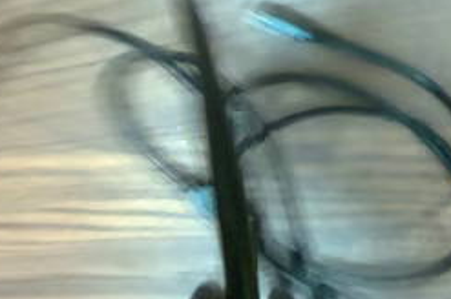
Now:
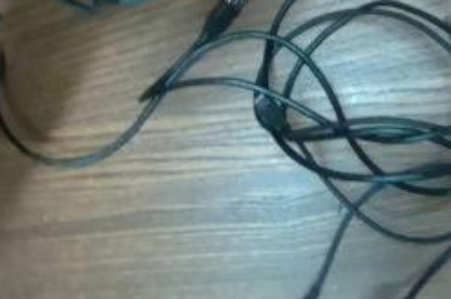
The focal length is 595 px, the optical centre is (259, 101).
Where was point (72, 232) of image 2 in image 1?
out of view
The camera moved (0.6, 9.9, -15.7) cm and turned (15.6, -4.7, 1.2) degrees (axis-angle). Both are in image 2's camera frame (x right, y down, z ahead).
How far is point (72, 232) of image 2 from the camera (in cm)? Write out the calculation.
Same point in image 1: out of view, so can't triangulate
Depth ≈ 46.5 cm
